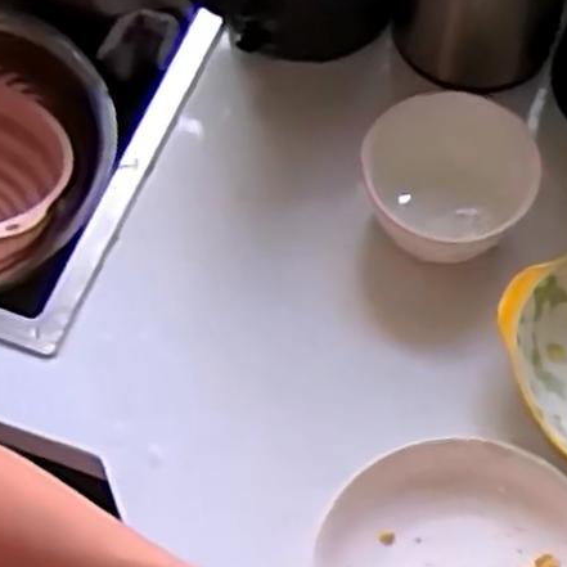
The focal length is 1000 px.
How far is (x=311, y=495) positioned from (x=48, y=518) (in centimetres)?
27.1

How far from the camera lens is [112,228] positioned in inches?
31.91

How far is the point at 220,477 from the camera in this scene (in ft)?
2.339

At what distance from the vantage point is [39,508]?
462 millimetres

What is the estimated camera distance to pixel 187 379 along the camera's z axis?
75.7 centimetres

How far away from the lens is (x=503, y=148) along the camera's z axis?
2.578ft

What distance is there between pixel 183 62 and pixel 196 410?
0.298m

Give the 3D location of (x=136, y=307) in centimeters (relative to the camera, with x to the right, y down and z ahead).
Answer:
(-11.1, 2.0, 78.0)

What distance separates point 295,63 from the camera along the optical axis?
0.874 metres

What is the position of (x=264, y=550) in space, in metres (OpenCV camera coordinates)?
(-0.014, 0.184, 0.677)

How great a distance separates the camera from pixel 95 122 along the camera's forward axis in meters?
0.998

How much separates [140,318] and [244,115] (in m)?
0.198

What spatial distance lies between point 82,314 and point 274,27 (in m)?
0.274

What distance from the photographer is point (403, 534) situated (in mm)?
670

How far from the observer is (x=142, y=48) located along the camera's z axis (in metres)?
1.023

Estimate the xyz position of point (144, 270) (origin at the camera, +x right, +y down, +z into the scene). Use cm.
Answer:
(-10.7, -0.8, 79.5)

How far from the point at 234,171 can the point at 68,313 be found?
18.0cm
